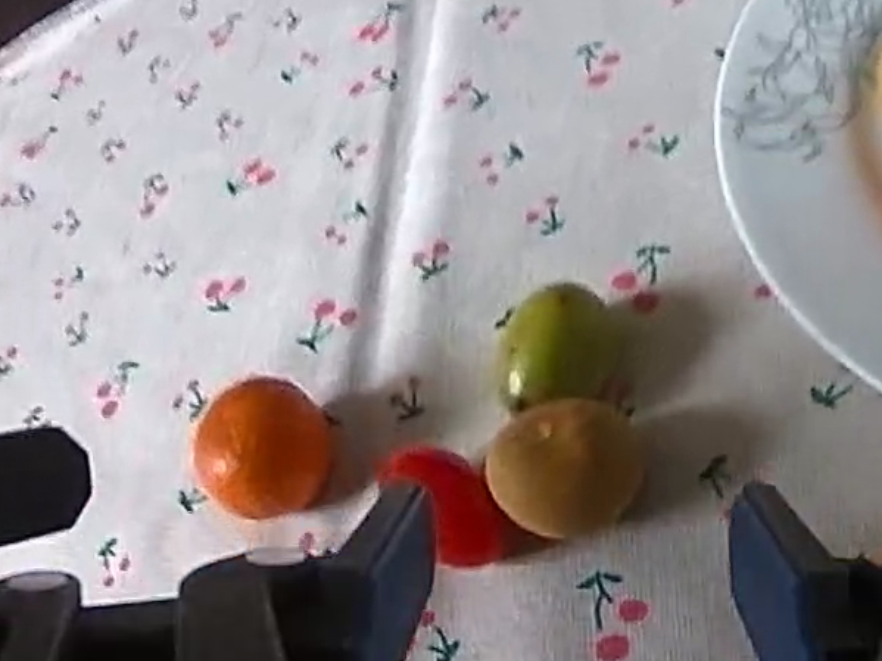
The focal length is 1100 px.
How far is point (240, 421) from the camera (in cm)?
22.7
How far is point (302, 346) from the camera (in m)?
0.27
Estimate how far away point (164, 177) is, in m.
0.34
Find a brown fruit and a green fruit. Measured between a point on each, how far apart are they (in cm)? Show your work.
Brown fruit: at (563, 465), depth ≈ 19.7 cm
Green fruit: at (555, 348), depth ≈ 21.8 cm
Difference across the image ≈ 2.0 cm
Depth difference = 21.8 - 19.7 = 2.1 cm
Distance = √(difference across the image² + depth difference²) = √(2.0² + 2.1²) = 2.9 cm
